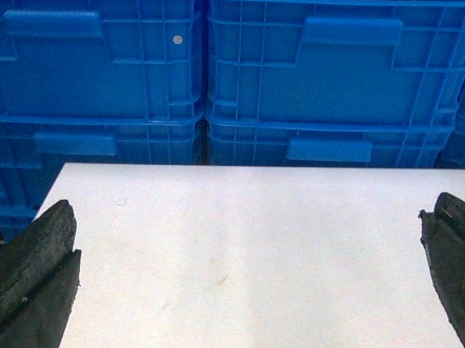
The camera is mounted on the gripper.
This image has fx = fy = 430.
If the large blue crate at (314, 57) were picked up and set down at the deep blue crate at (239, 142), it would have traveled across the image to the left.
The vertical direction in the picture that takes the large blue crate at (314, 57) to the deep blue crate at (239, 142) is down.
